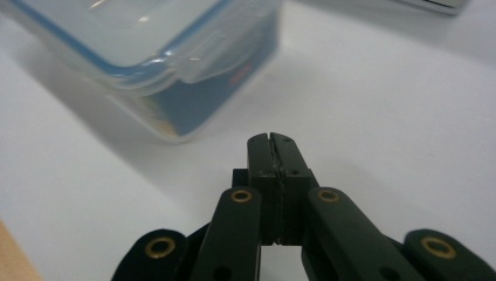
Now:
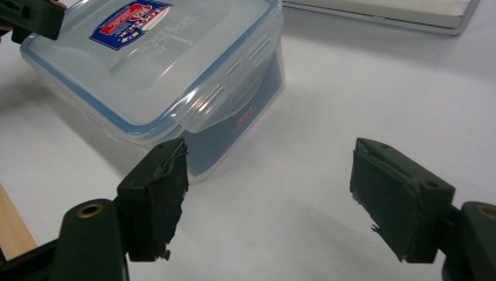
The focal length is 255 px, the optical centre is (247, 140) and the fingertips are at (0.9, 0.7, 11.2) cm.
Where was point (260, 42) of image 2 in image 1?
out of view
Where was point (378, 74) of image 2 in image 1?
[376, 46]
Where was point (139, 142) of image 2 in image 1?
[122, 87]
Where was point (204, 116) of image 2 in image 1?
[199, 65]
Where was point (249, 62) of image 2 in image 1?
[252, 11]
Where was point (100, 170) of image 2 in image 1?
[67, 124]
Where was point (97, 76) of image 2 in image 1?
[72, 9]
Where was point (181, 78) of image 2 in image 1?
[174, 20]
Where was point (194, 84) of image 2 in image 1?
[192, 27]
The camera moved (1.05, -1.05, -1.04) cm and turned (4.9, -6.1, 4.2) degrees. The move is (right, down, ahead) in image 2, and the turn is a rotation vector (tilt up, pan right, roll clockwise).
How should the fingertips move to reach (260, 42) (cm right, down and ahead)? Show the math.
In image 1: out of view, so can't triangulate
Depth by eye ~ 14.3 cm
Right of the camera = (x - centre x) * depth / focal length = (260 - 247) * 14.3 / 255 = 0.7 cm
Down from the camera = (y - centre y) * depth / focal length = (42 - 140) * 14.3 / 255 = -5.5 cm
From the fingertips = (right, down, depth) - fingertips = (0.7, -5.5, 14.3) - (0.9, 0.7, 11.2) = (-0.2, -6.2, 3.1) cm
Would closing now pinch that exact spot? no
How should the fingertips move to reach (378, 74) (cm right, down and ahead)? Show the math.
In image 1: (376, 46)
Lens distortion: small
With the camera's turn undone = (376, 46) rotated by (-4.9, 6.1, -4.2) degrees = (401, 55)
Shift in x = 401 - 378 = 23 px
Pixels from centre = 401 - 247 = 154 px
Depth = (focal length * move right - pixels from centre * move ahead) / shift = (255 * 1.05 - 154 * (-1.04)) / 23 = (267.75 - (-160.16)) / 23 = 427.91 / 23 = 18.6 cm
Right of the camera = (x - centre x) * depth / focal length = (378 - 247) * 18.6 / 255 = 9.6 cm
Down from the camera = (y - centre y) * depth / focal length = (74 - 140) * 18.6 / 255 = -4.8 cm
From the fingertips = (right, down, depth) - fingertips = (9.6, -4.8, 18.6) - (0.9, 0.7, 11.2) = (8.7, -5.5, 7.4) cm
Would closing now pinch that exact spot? no
